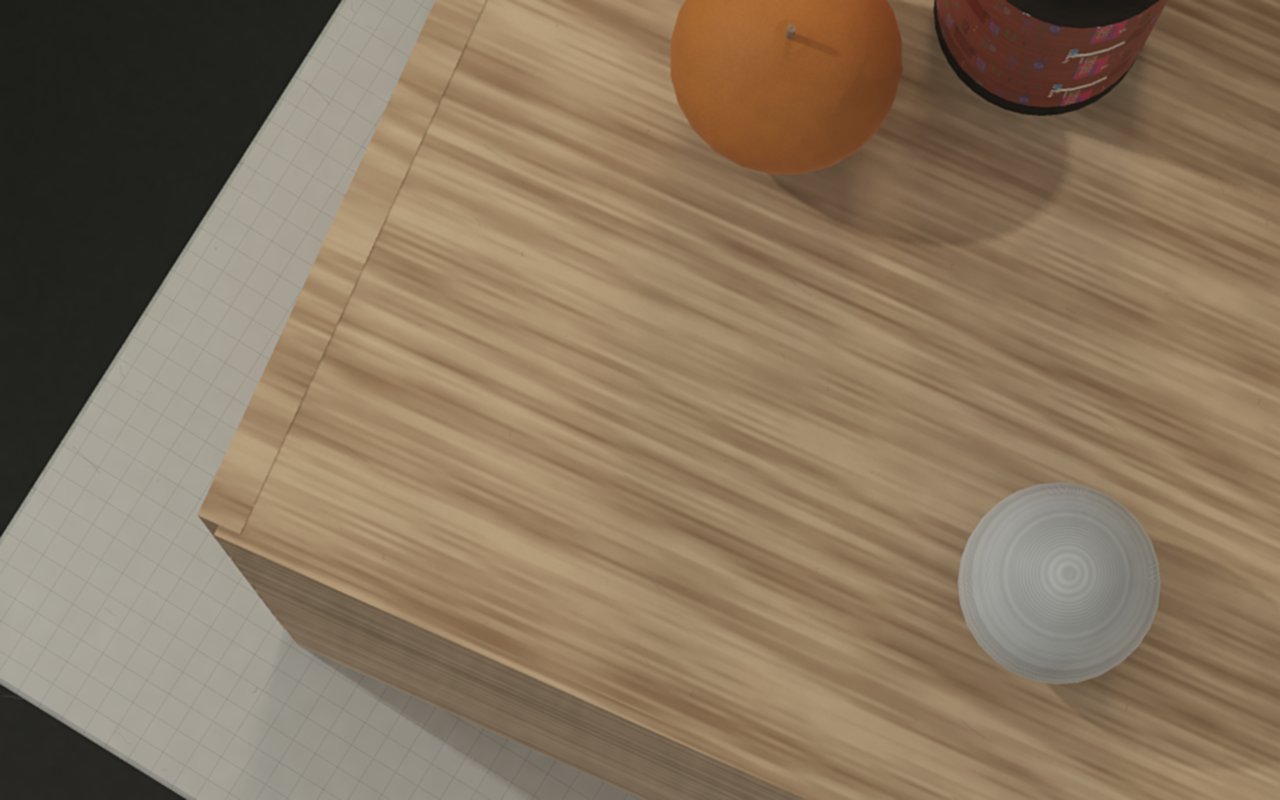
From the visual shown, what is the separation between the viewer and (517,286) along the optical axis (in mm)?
1515

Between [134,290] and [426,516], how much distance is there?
108.6 centimetres

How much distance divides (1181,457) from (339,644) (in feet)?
1.311

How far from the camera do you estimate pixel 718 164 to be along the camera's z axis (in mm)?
1521

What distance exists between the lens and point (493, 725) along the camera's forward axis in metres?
1.855

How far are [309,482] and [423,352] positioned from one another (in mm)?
55

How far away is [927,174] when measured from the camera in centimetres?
152.1

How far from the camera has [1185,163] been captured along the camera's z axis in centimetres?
152.2

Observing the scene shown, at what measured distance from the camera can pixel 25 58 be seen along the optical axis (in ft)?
8.479

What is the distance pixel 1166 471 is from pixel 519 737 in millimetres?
423

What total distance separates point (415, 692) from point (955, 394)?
42.1cm

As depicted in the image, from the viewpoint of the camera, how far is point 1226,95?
5.004 feet

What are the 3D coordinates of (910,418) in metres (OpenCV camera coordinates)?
(0.086, 0.006, 1.510)

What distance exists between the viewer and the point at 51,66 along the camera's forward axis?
2.584 m

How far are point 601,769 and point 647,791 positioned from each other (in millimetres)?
21

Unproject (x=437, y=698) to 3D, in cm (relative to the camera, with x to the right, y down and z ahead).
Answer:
(-7.8, 11.5, 184.3)

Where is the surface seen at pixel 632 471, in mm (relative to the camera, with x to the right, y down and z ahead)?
(-2, 23, 1507)

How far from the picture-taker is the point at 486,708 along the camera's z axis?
1766 millimetres
